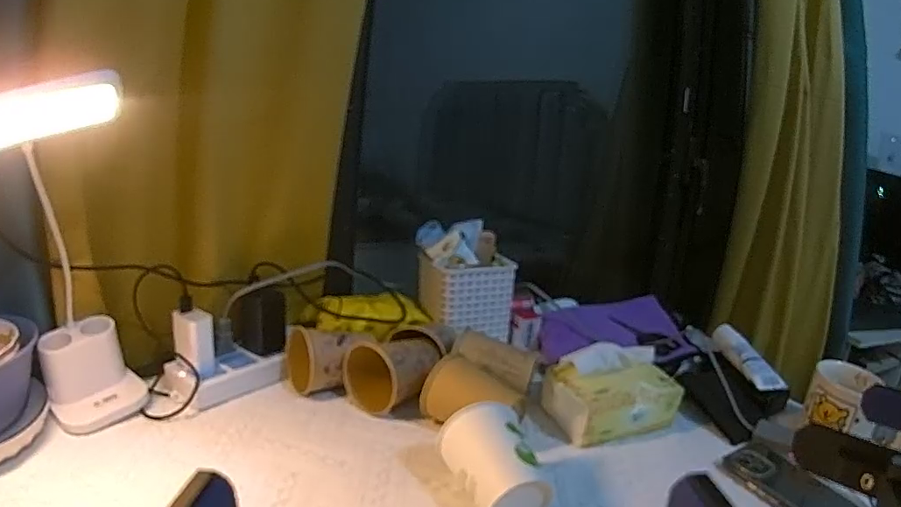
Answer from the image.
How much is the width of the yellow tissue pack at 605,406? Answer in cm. 6.9 centimeters
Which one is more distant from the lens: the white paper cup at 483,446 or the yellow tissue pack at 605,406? the yellow tissue pack
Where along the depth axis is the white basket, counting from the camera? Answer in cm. 63.4 centimeters
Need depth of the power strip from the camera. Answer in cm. 52.6 centimeters
